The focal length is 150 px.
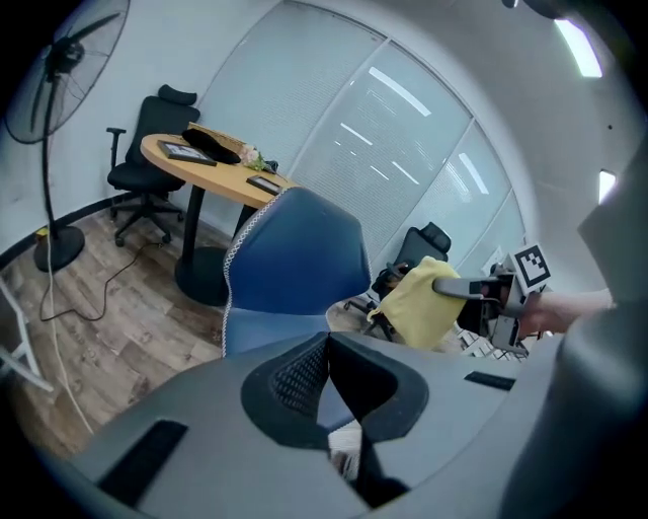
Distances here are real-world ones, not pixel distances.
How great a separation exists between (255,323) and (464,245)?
7.160ft

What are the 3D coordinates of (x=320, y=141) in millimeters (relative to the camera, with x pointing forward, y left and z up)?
(980, 31, 879)

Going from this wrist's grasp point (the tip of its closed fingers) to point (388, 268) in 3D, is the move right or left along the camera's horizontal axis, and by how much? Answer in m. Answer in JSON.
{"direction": "right", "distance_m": 0.467}

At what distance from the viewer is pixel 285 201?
33.8cm

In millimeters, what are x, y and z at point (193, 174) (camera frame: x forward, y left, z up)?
(254, 292, 187)

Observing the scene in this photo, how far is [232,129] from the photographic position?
0.87m

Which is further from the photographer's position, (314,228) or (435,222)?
(435,222)

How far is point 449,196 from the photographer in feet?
3.89

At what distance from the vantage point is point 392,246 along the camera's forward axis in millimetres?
1415

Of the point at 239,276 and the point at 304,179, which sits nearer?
the point at 239,276

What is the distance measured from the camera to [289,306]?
48.6cm

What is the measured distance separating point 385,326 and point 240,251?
1.40 metres

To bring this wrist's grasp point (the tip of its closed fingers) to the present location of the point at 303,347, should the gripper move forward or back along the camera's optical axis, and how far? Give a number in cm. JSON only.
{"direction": "back", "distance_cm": 2.7}

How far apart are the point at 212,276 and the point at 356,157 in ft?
4.43

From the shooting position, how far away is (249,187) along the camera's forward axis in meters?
0.38

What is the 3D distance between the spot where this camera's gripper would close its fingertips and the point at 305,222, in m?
0.31

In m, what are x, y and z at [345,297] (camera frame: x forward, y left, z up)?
(0.558, -0.079, -0.146)

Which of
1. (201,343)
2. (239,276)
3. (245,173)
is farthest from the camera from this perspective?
(201,343)

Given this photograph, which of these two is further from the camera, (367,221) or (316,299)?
(367,221)

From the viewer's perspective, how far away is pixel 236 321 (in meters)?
0.38

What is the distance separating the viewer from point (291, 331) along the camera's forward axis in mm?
459

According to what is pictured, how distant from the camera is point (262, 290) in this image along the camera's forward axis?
40.4 cm

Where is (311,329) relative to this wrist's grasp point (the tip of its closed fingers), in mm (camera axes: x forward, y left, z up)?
(398, 55, -198)

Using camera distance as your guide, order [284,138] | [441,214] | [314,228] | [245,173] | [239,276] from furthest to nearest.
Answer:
[441,214], [284,138], [245,173], [314,228], [239,276]

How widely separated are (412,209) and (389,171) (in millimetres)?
407

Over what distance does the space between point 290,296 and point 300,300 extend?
0.04m

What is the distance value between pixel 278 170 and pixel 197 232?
87.1 cm
